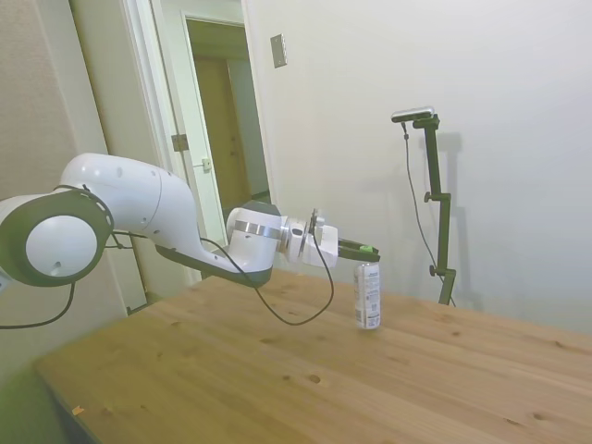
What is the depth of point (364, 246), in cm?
85.5
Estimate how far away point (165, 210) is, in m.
0.56
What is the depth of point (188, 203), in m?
0.59
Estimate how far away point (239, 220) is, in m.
0.74
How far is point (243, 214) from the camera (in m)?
0.73
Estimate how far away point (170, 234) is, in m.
0.59
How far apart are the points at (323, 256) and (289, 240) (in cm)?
9.3
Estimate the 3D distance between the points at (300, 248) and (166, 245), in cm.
27.8
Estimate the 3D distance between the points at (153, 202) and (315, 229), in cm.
43.2
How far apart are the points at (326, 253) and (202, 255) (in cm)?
25.3
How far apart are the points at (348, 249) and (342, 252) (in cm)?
1.4
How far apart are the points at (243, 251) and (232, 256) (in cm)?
2.7
